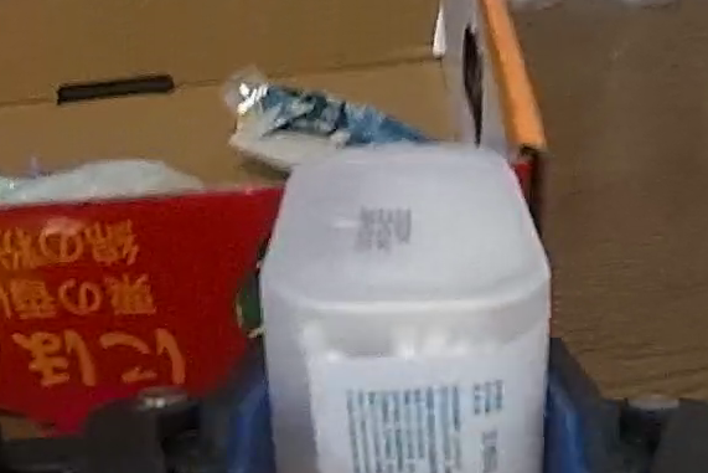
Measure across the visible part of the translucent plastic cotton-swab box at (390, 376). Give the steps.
Actual span ~ 3.3 cm
Edges: (267, 376), (546, 376)
Apparent span = 546 - 267 = 279 px
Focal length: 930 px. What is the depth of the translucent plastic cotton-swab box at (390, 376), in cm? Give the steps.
Distance = focal length * actual span / apparent span = 930 * 3.3 / 279 = 11.0 cm
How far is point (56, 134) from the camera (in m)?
0.387
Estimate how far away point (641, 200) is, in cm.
30.6
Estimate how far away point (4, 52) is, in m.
0.406
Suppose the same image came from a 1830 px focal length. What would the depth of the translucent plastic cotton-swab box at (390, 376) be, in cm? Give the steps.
Distance = focal length * actual span / apparent span = 1830 * 3.3 / 279 = 21.6 cm
